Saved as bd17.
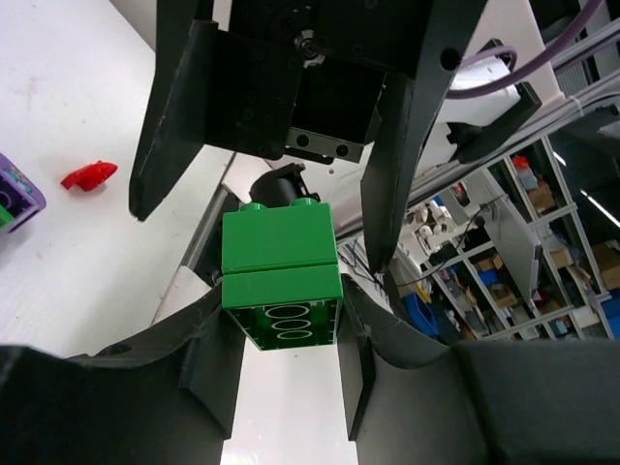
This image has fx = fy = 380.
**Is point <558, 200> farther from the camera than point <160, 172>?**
Yes.

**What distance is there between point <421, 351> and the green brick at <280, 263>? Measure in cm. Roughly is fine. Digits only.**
5

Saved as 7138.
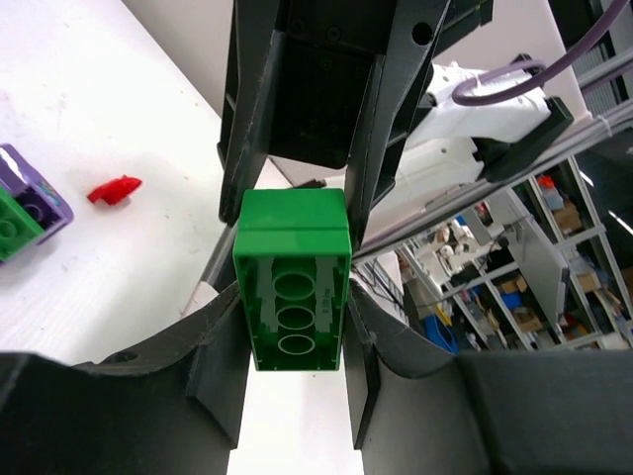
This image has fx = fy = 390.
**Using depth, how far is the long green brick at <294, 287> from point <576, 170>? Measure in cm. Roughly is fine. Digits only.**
432

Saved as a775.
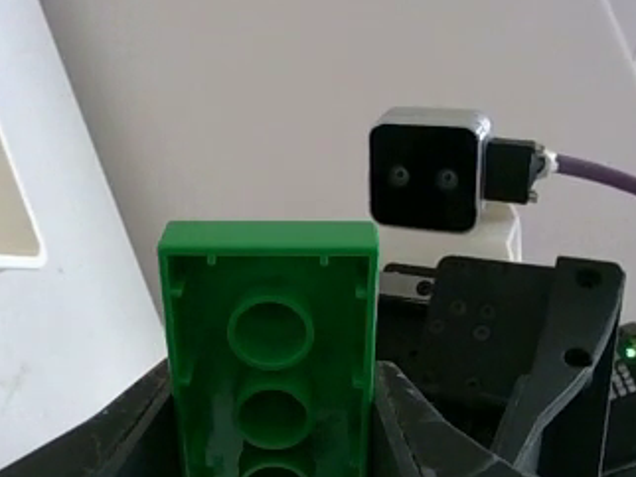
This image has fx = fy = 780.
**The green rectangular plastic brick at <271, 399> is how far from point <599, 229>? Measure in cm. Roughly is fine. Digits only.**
73

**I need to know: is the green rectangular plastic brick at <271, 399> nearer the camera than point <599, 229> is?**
Yes.

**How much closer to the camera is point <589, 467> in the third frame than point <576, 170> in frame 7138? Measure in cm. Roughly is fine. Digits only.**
339

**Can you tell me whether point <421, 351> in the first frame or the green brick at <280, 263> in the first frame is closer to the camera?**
point <421, 351> in the first frame

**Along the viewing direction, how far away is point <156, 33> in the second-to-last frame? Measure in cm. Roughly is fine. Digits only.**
66

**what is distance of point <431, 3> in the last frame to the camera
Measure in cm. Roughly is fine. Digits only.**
81

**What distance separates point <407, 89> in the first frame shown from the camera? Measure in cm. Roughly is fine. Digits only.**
13

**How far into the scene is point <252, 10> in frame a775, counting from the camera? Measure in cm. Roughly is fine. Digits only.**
84

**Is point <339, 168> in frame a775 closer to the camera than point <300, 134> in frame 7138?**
No.

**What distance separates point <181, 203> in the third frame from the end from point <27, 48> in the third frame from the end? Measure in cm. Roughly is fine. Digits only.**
23

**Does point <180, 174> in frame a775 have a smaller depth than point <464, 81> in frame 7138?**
No.

